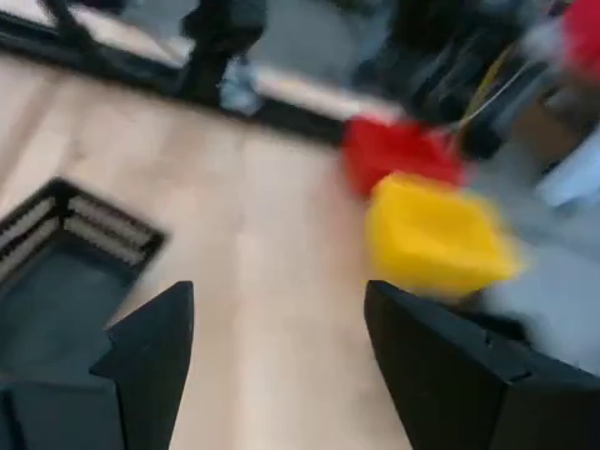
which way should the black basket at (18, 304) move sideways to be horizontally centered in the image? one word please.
right
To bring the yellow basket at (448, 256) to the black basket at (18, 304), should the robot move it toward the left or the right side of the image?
left
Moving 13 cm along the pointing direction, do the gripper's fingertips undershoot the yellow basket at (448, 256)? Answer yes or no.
Yes.
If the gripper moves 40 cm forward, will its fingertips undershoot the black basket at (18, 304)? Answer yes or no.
No.
